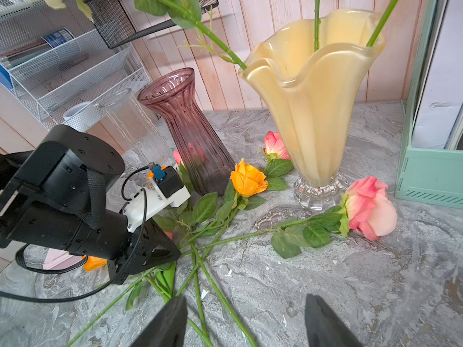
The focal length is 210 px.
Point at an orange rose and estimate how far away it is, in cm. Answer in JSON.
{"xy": [247, 177], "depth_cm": 37.2}
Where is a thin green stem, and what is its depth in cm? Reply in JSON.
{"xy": [317, 25], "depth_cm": 26.0}
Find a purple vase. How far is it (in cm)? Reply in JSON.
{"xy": [168, 96], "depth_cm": 30.8}
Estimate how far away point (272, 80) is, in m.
0.214
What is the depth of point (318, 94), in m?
0.207
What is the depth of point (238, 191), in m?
0.384
